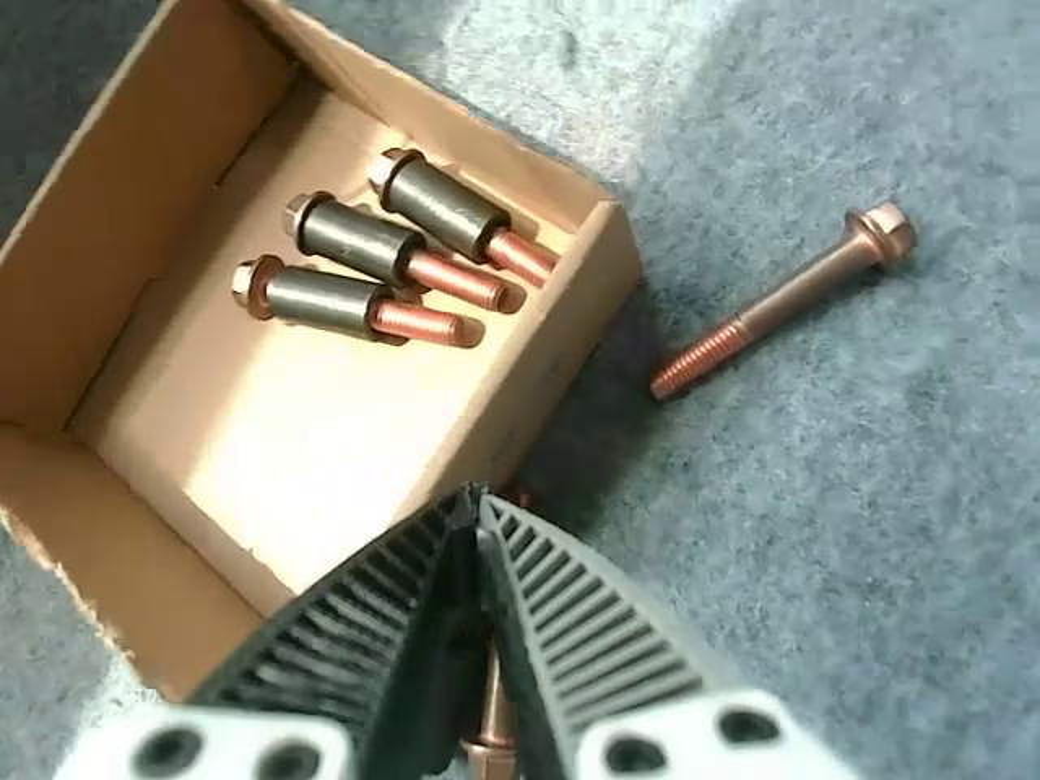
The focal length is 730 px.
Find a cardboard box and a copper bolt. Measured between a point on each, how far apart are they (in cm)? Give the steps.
Cardboard box: at (200, 454), depth ≈ 24.3 cm
Copper bolt: at (879, 236), depth ≈ 17.9 cm
Gap across the image ≈ 20.2 cm
Depth gap = 24.3 - 17.9 = 6.4 cm
Distance = √(gap across the image² + depth gap²) = √(20.2² + 6.4²) = 21.2 cm
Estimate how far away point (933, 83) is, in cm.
19.7
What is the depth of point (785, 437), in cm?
19.3
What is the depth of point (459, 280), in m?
0.21
